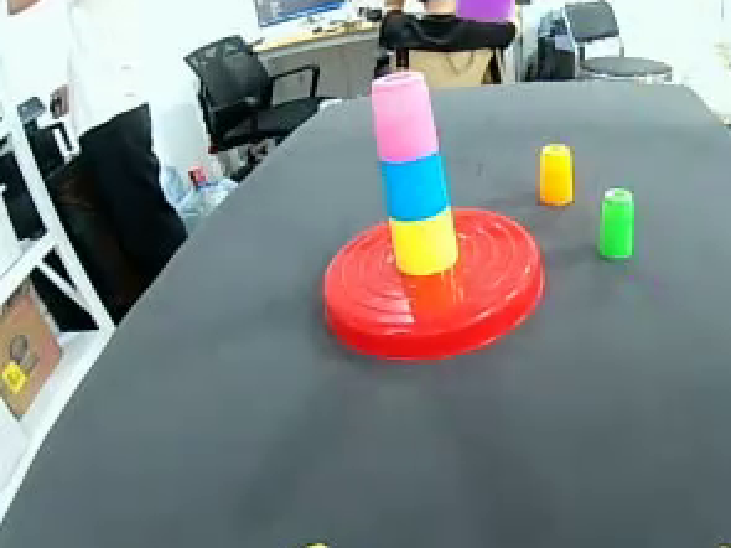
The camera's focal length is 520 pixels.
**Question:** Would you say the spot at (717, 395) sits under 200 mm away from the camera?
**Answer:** no

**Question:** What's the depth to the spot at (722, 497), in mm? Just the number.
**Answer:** 201

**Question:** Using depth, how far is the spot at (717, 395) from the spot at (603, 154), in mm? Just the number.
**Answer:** 385

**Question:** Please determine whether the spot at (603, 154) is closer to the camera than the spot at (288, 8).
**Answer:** yes

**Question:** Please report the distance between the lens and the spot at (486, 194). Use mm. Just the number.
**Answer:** 531

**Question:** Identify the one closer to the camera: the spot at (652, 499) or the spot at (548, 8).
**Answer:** spot at (652, 499)

